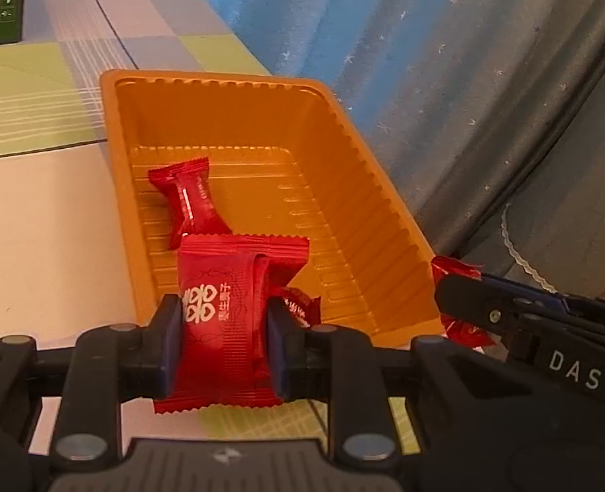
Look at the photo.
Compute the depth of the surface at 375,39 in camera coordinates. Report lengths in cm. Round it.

99 centimetres.

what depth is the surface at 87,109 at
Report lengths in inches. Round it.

16 inches.

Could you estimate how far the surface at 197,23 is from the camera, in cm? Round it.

59 centimetres.

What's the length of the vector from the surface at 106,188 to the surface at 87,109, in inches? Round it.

4 inches.

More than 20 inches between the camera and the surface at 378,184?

No.

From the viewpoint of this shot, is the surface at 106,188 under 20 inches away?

Yes.

